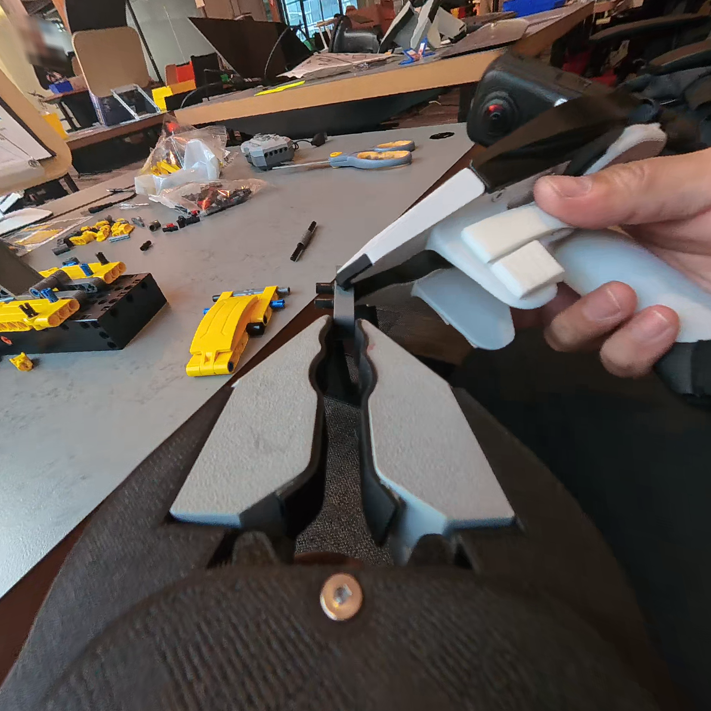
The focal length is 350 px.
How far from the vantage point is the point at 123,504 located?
6.5 centimetres

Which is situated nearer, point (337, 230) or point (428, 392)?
point (428, 392)

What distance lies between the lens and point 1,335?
0.221 m

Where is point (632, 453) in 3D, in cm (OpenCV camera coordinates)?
(10.7, 3.8, 13.8)

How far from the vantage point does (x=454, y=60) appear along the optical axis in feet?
1.645

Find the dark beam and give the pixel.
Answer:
(343, 306)

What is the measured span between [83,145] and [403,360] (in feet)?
6.856

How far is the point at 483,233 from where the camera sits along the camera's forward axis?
0.132 meters

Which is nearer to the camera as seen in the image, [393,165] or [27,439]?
[27,439]

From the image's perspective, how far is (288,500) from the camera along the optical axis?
67mm

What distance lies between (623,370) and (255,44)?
1211mm

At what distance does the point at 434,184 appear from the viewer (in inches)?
13.91

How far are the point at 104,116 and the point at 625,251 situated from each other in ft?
7.813

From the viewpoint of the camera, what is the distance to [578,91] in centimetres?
17.9

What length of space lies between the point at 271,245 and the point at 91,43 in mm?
2076

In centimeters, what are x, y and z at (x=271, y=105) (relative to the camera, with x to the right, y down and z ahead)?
(-16.8, -49.5, 67.9)

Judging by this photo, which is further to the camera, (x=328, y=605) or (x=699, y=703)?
(x=699, y=703)

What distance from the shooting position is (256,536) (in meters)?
0.060
